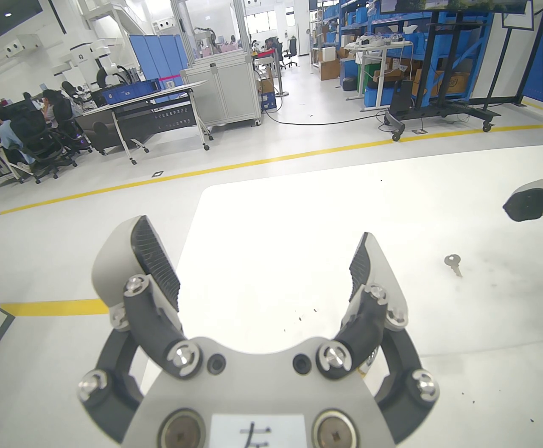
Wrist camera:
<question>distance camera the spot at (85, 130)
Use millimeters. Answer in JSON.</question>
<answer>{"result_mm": 3036}</answer>
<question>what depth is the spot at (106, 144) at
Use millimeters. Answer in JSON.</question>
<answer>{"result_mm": 3158}</answer>
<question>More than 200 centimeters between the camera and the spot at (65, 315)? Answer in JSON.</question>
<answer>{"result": false}</answer>
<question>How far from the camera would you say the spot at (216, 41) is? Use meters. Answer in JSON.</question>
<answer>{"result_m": 2.638}</answer>
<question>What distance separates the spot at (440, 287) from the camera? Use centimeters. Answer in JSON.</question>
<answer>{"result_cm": 26.5}</answer>
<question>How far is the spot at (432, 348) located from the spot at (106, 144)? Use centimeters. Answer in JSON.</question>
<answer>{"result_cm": 427.8}</answer>
